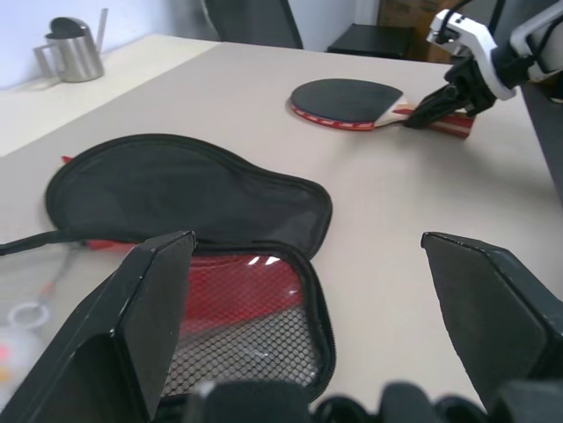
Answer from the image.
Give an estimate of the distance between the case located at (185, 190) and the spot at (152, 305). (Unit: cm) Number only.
30.1
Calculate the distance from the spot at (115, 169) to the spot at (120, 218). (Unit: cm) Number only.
9.2
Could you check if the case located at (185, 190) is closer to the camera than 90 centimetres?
yes
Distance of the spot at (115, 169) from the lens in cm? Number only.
38.8
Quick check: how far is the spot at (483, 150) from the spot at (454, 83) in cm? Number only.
8.6
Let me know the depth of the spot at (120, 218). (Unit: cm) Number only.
32.2
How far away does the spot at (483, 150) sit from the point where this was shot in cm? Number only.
41.0
